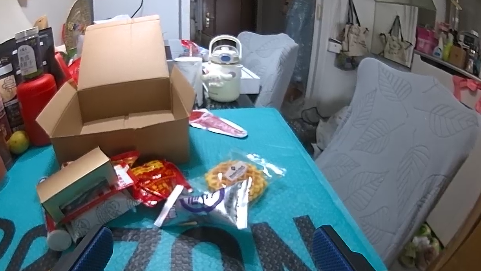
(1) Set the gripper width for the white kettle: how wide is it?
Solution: Approximately 9.8 cm.
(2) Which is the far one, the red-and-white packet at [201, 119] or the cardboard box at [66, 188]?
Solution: The red-and-white packet.
